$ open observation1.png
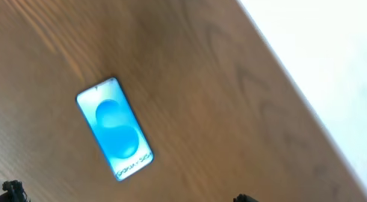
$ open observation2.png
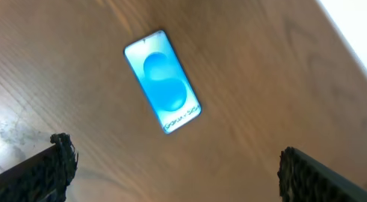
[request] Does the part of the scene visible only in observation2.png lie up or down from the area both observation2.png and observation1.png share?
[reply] down
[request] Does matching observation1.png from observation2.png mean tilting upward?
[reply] yes
